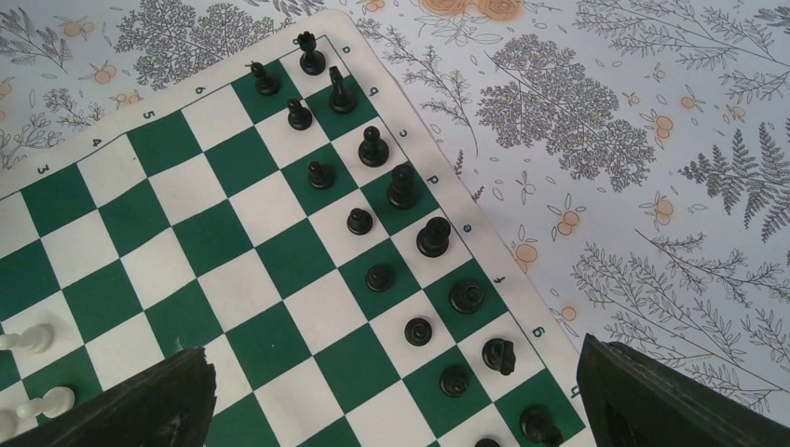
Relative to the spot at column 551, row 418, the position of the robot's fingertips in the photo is higher.
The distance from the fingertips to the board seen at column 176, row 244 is 20.4 centimetres.
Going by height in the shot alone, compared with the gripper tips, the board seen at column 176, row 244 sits higher.
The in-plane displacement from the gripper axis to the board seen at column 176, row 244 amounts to 14.1 centimetres left and 4.3 centimetres down.
